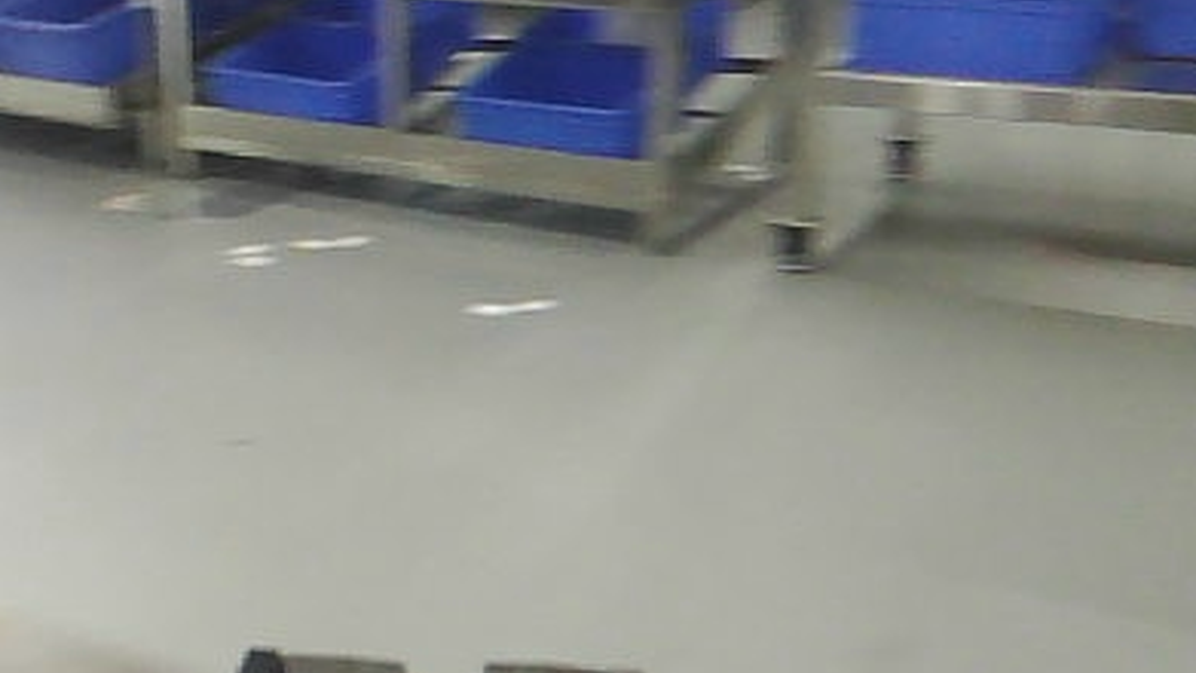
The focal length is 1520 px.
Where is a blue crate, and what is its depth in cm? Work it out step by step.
Position in the image: (1023, 13)
Endpoints: (854, 13), (1114, 13)
Span in pixels = 1114 − 854 = 260 px
Real span ≈ 42.7 cm
Distance = focal length × real span / span in pixels = 1520 × 42.7 / 260 = 249.6 cm
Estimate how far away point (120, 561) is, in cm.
197.5
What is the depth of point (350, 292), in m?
2.847
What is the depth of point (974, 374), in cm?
236.4
